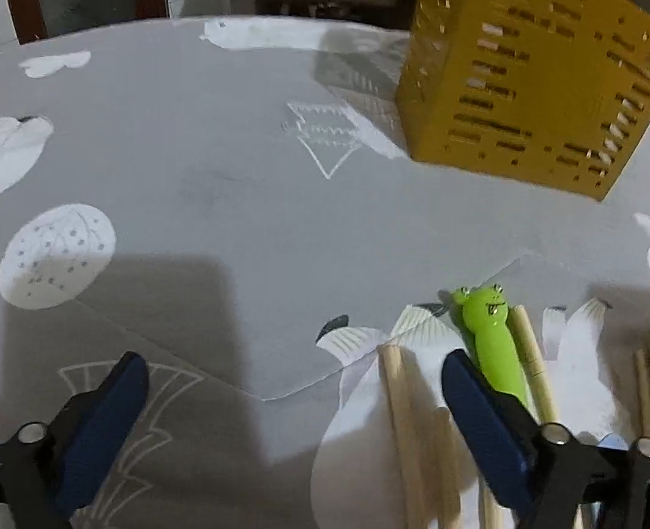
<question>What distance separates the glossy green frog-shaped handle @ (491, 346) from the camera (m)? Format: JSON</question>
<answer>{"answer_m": 0.131}</answer>
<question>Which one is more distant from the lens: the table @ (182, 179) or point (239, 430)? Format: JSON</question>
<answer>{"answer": "table @ (182, 179)"}</answer>
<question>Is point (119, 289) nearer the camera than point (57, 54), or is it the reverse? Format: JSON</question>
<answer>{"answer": "point (119, 289)"}</answer>
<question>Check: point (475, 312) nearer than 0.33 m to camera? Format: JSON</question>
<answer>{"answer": true}</answer>
